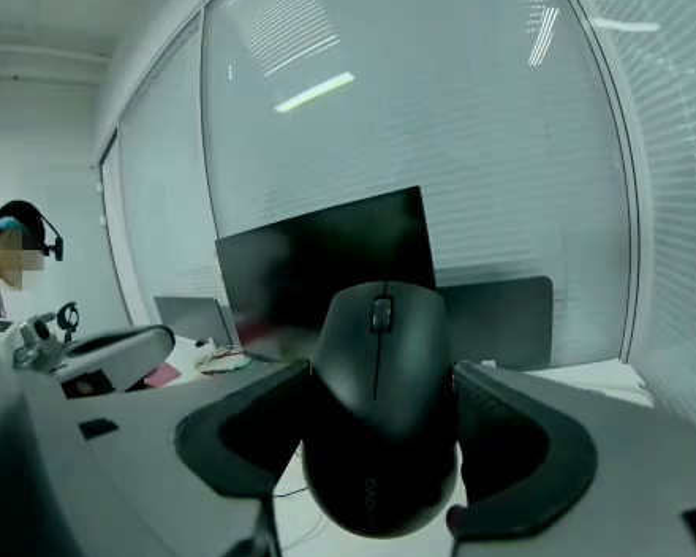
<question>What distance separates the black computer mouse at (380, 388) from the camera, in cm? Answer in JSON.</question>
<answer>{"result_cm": 9.9}</answer>
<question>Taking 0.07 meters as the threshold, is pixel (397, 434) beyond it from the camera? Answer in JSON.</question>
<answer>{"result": true}</answer>
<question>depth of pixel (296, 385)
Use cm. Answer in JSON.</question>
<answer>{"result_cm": 9.9}</answer>
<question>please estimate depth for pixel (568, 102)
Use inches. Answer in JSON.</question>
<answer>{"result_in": 11.2}</answer>
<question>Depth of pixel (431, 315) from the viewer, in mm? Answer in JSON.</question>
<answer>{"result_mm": 110}</answer>
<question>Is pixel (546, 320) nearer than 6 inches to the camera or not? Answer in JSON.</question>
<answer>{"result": false}</answer>
